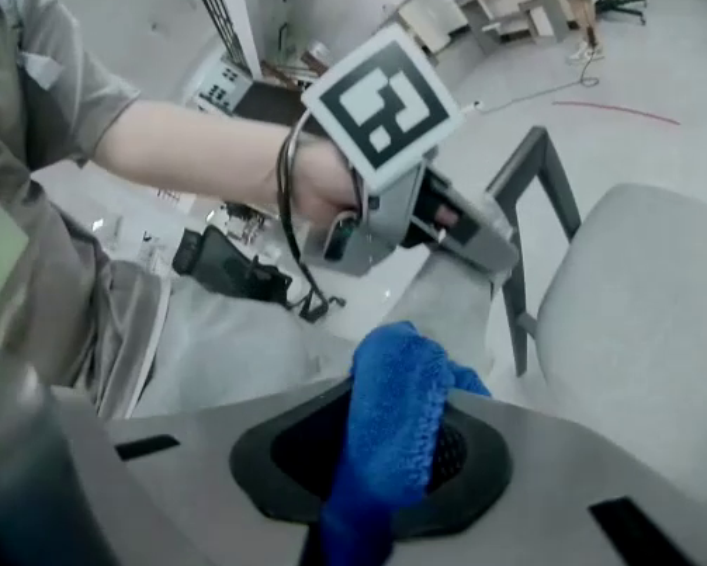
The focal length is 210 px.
> How far does the point at <420, 305> lie from the point of view of this shot? Round it. Write numbers in words.
sixteen centimetres
> How far does the point at <482, 327> lie from the point of view of this shot? Round it. Write numbers in words.
nineteen centimetres
> How far does the point at <484, 312> lie from the point of view of this shot? Round it. Write numbers in words.
nineteen centimetres
> How far does the point at <281, 280> lie from the point of view of this shot? Round it. Write numbers in words.
one hundred thirty-two centimetres
> How far does the point at <502, 374> lie from the point of view of this shot? Round it. Write numbers in words.
fifty-nine centimetres
